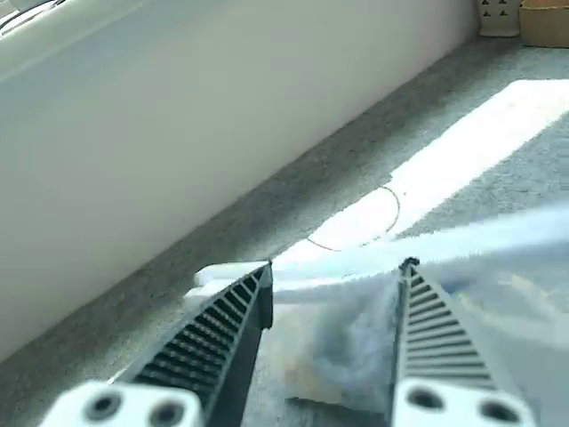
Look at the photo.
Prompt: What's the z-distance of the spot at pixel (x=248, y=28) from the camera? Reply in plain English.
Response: From the viewpoint of this photo, the spot at pixel (x=248, y=28) is 17.5 inches away.

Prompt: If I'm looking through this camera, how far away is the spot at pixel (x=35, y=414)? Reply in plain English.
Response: The spot at pixel (x=35, y=414) sits 15.1 inches from the camera.

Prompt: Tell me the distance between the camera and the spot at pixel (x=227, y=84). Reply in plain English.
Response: In this image, the depth of the spot at pixel (x=227, y=84) is roughly 18.1 inches.

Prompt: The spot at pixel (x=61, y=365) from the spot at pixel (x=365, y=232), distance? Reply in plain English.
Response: The actual distance between the spot at pixel (x=61, y=365) and the spot at pixel (x=365, y=232) is close to 13.5 inches.

